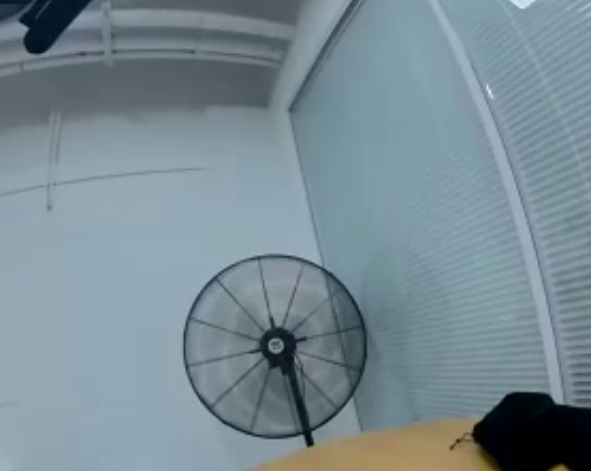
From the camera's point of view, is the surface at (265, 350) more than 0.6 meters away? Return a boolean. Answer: True
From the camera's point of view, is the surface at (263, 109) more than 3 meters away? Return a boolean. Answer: False
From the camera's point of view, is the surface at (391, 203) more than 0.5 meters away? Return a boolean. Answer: True
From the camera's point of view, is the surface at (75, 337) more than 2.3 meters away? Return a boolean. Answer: False
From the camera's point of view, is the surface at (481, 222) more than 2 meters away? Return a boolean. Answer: False
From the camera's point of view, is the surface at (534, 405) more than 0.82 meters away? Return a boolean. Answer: False
